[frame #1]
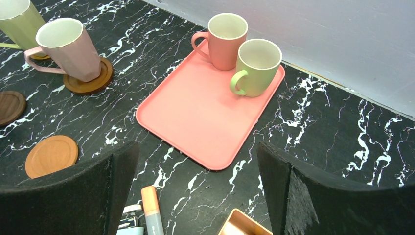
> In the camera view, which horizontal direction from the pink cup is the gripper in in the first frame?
Right
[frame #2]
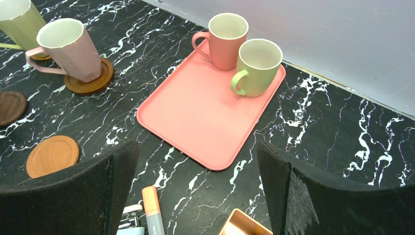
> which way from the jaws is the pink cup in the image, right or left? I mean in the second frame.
Left
